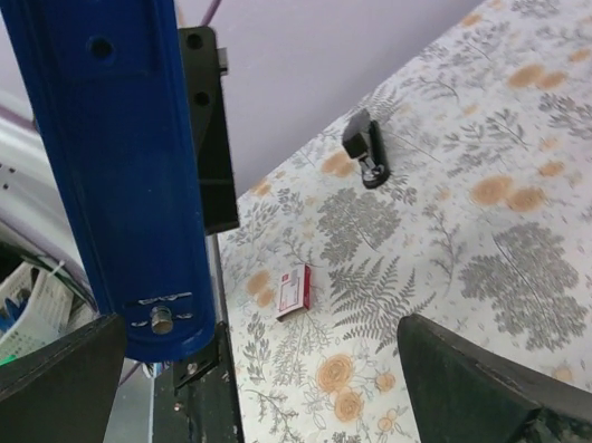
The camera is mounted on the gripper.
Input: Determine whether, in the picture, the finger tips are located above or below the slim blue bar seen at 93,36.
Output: below
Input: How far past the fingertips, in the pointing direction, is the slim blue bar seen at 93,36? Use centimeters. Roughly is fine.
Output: 2 cm
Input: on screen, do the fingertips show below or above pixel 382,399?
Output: above
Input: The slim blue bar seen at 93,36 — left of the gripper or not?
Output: yes
